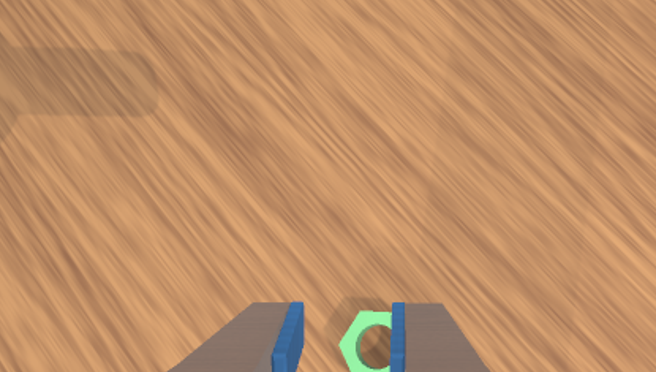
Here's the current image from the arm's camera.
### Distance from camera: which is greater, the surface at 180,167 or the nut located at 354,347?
surface at 180,167

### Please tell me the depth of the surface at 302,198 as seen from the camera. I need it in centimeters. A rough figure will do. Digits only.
45

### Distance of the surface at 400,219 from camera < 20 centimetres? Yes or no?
No

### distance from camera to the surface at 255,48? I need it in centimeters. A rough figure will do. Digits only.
48

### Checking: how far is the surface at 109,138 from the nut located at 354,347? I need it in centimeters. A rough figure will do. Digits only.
22

